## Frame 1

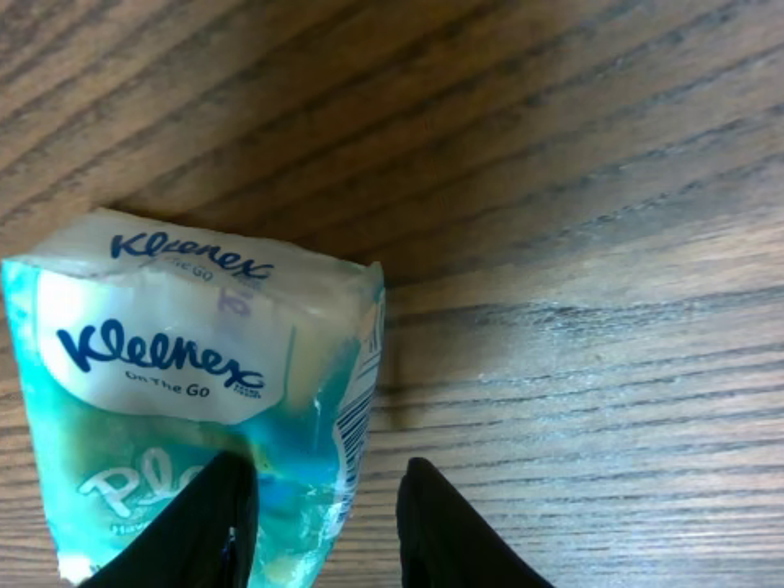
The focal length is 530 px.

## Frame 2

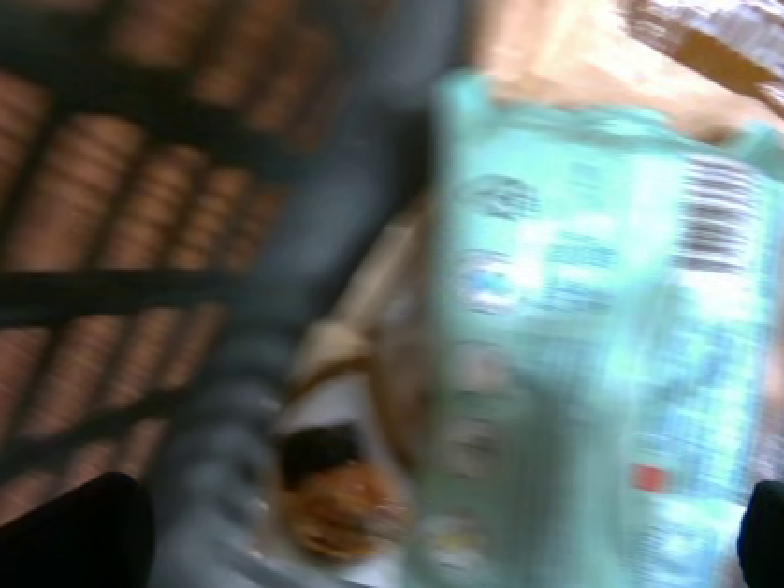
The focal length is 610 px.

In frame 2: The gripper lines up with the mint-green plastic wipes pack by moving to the right.
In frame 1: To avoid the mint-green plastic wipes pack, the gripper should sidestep right.
